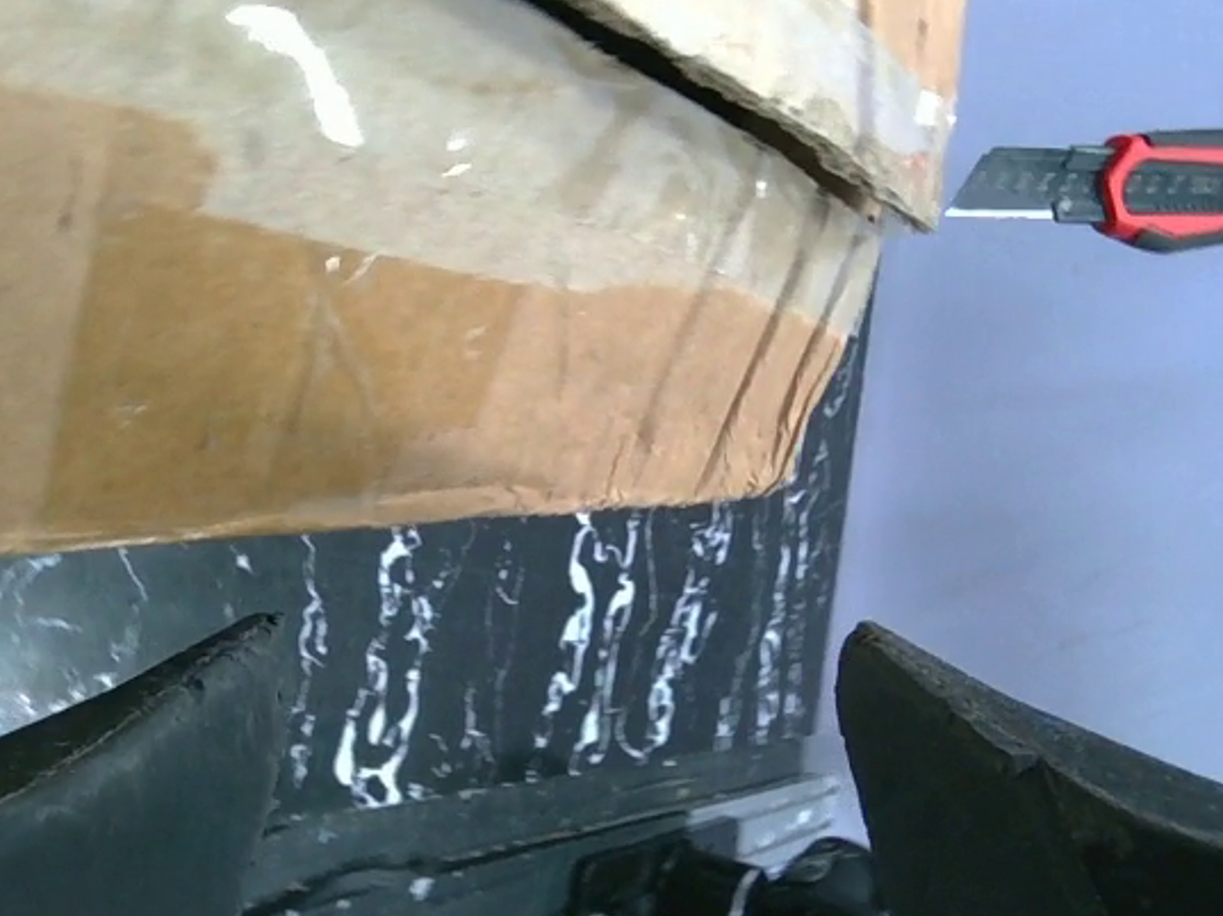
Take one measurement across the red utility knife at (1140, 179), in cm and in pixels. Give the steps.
Actual size ≈ 3.1 cm
Edges: (1137, 136), (1147, 250)
Size in pixels = √((1147 - 1137)² + (250 - 136)²) = 114 px
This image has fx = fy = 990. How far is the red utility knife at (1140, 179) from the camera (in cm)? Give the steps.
Depth = focal length × actual size / size in pixels = 990 × 3.1 / 114 = 26.9 cm
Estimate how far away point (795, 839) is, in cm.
81.6
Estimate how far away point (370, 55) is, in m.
0.101
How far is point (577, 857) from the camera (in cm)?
55.0
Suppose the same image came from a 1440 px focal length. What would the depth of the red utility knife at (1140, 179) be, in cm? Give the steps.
Depth = focal length × actual size / size in pixels = 1440 × 3.1 / 114 = 39.2 cm
